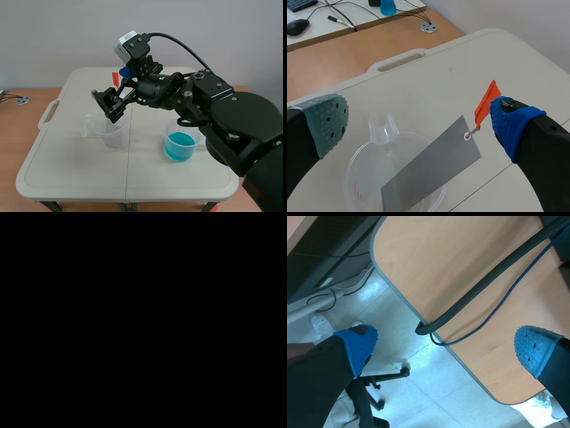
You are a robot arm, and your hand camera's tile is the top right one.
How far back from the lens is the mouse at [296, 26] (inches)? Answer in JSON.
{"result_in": 30.7}
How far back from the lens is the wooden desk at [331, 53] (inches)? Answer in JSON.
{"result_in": 29.2}
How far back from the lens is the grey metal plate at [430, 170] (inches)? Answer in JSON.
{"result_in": 7.8}
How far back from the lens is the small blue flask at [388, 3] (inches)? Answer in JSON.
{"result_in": 33.7}
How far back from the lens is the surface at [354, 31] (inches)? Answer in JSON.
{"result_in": 32.6}
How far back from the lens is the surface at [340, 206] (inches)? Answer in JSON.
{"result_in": 10.1}
